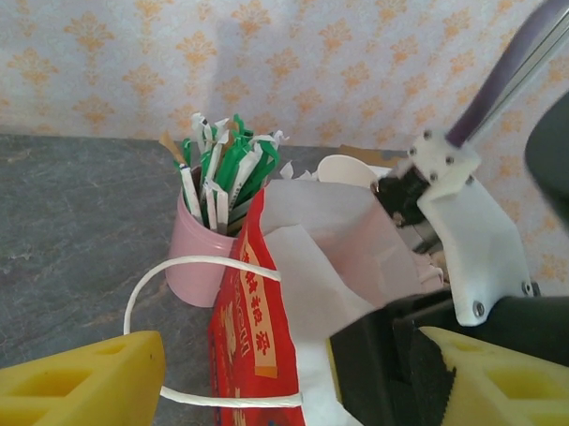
Q: How far do you reckon the spot at pixel [278, 228] is from the spot at pixel [444, 60]? I need it in centimeters. Digits only.
A: 59.1
Q: Let me know the depth of the spot at pixel [190, 220]. I need it in centimeters. Digits only.
A: 36.1
Q: Is the spot at pixel [423, 234] set back farther from the camera than the spot at pixel [444, 60]? Yes or no?
A: no
Q: What depth would a depth sensor at the camera report for the spot at pixel [183, 359]? I need it in centimeters. Digits only.
A: 42.2
Q: From this vantage point, how far off is the spot at pixel [273, 320]? I need it in centimeters. Digits only.
A: 22.5
Q: Is the spot at pixel [278, 228] less than 40 centimetres out from the lens? Yes or no?
A: yes
